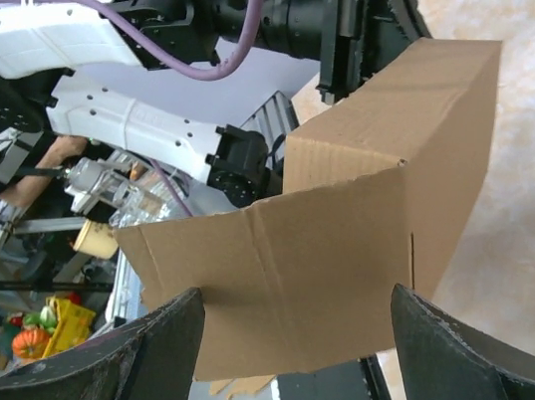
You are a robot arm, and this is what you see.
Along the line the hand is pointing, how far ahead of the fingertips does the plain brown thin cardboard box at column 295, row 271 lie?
The plain brown thin cardboard box at column 295, row 271 is 6 mm ahead.
